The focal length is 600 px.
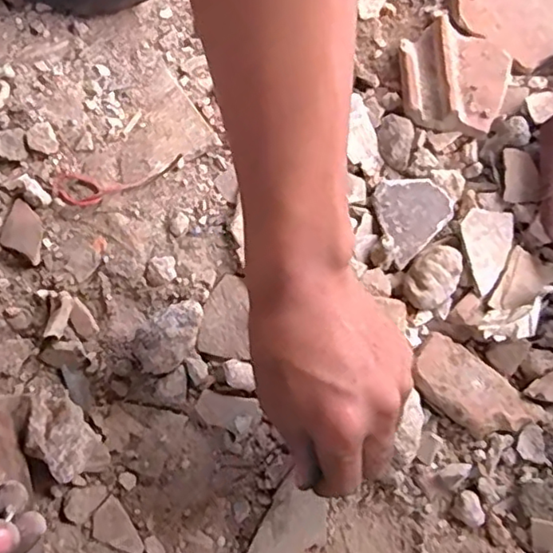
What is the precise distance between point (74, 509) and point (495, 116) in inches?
16.01

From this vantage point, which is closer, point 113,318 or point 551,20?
point 113,318

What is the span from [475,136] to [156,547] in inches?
14.54

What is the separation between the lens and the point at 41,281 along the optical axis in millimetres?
425

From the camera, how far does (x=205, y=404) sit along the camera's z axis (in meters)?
0.415

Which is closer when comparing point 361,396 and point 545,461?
point 361,396

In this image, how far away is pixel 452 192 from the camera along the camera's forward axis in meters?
0.451

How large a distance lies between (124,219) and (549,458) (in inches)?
13.21

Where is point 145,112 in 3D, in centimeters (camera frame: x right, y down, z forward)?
(-10.0, -12.6, 45.3)

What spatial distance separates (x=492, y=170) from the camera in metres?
0.452

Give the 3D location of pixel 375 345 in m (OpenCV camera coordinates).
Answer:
(0.052, 0.036, 0.321)

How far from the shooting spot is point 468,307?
0.430 meters

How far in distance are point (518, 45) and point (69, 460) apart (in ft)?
1.464

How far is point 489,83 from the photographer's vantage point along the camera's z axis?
0.462 meters

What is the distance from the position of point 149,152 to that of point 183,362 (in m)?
0.158

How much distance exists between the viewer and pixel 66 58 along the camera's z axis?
46.1 centimetres

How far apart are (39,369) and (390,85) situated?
0.337m

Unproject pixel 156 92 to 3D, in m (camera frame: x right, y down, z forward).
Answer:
(-0.093, -0.142, 0.458)

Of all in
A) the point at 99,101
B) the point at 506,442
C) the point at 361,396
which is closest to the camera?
the point at 361,396

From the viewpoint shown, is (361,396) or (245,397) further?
(245,397)

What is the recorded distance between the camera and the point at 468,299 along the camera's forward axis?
0.432 m

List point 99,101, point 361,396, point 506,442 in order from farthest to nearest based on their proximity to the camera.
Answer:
point 99,101 > point 506,442 > point 361,396

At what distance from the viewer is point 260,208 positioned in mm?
303
